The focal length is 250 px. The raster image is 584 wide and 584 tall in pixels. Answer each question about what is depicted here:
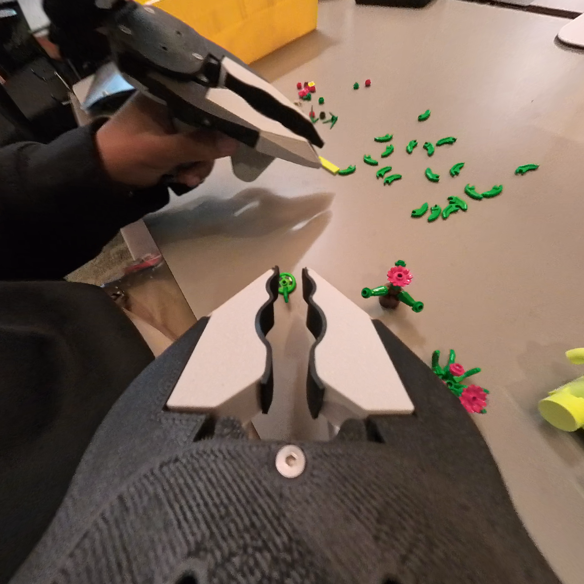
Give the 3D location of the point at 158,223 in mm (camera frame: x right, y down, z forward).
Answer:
(-149, -77, 274)

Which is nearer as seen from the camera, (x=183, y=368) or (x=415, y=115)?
(x=183, y=368)

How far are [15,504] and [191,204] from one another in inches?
10.15

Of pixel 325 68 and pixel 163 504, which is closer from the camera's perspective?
pixel 163 504

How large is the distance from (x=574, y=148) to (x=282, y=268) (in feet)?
0.944

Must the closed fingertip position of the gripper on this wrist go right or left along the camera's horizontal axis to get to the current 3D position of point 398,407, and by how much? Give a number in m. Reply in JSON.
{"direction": "right", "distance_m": 0.028}

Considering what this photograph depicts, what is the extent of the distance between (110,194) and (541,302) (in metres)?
0.351

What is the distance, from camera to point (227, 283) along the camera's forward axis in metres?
0.222

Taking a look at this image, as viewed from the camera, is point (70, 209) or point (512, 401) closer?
point (512, 401)

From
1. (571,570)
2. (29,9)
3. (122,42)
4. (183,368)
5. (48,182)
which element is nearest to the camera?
(183,368)

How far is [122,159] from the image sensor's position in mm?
202

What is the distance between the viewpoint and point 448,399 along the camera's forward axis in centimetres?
6.6

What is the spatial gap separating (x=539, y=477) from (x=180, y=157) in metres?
0.316

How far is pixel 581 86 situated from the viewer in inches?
10.08

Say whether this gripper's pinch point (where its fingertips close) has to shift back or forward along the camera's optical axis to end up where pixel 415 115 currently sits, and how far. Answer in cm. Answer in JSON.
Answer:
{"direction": "forward", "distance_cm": 12.9}

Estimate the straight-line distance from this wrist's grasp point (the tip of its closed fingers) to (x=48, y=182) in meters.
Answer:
0.218

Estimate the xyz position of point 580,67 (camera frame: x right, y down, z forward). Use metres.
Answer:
(0.317, -0.246, 0.269)

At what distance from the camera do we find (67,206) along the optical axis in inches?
8.34

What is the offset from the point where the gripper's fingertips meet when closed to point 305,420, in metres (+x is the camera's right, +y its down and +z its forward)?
(0.009, 0.100, 0.010)

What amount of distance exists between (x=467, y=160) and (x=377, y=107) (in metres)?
0.133

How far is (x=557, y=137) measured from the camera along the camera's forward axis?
0.760 ft

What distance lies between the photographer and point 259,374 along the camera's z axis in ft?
0.236

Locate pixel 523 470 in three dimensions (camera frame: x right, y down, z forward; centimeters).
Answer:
(12.6, 9.7, 13.4)

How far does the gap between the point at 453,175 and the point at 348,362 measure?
0.245 metres

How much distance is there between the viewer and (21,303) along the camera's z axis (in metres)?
0.190

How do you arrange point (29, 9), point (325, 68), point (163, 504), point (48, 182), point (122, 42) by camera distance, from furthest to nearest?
1. point (29, 9)
2. point (325, 68)
3. point (48, 182)
4. point (122, 42)
5. point (163, 504)

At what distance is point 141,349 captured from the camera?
0.636 feet
